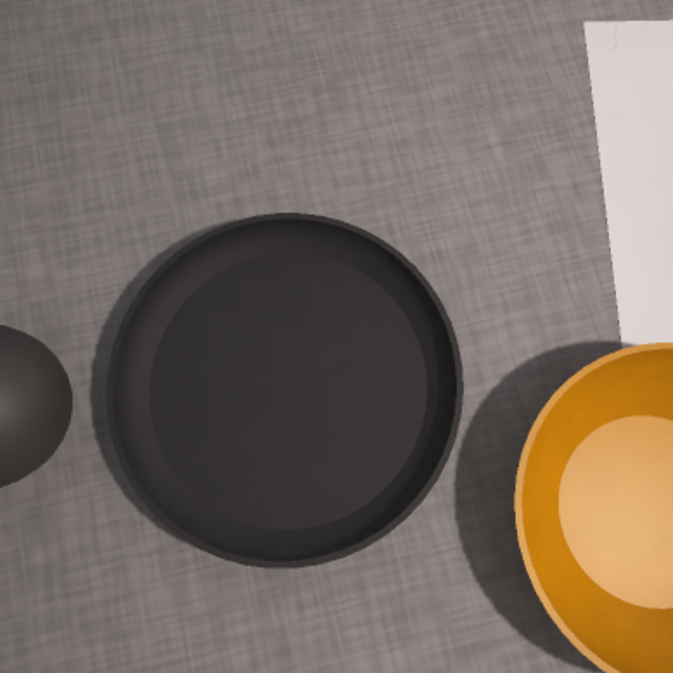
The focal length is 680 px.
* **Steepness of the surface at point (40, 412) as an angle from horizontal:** 65°
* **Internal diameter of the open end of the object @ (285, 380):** 5.8 inches
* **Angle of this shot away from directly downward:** 12°
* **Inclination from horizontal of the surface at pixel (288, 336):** 0°
